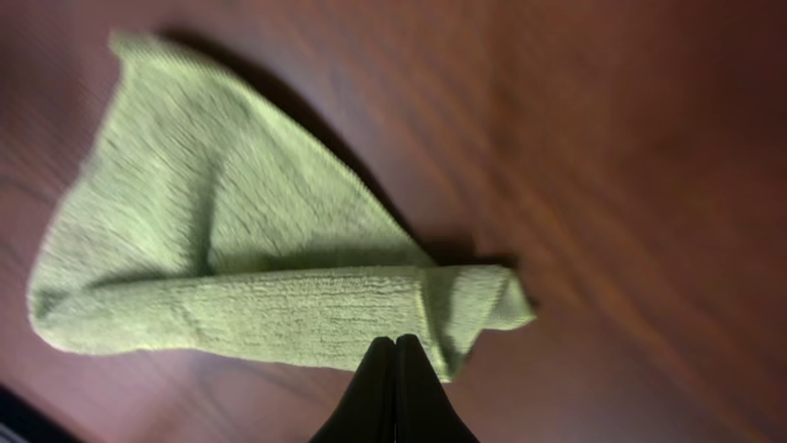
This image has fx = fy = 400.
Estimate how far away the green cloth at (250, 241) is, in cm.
23.9
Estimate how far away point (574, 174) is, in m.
0.21
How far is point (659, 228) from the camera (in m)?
0.21
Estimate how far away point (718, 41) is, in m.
0.18
